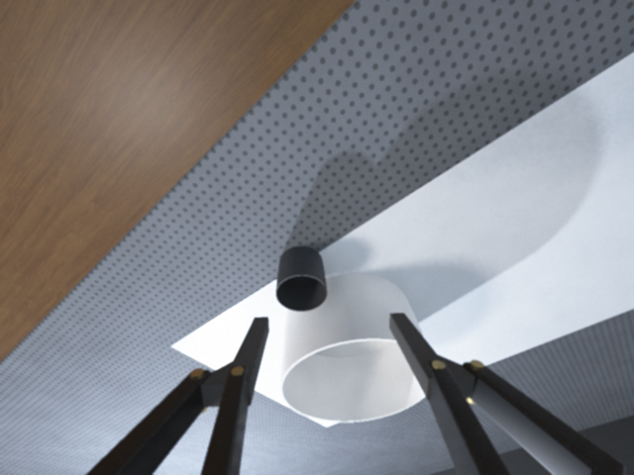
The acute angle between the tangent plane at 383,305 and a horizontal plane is 89 deg.
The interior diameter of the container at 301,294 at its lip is 49 mm.
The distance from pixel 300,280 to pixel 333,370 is 166 mm.
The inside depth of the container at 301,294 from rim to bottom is 44 mm.
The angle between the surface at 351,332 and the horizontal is 90 deg.
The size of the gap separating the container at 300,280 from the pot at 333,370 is 7 mm.
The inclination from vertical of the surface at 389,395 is 0 deg.
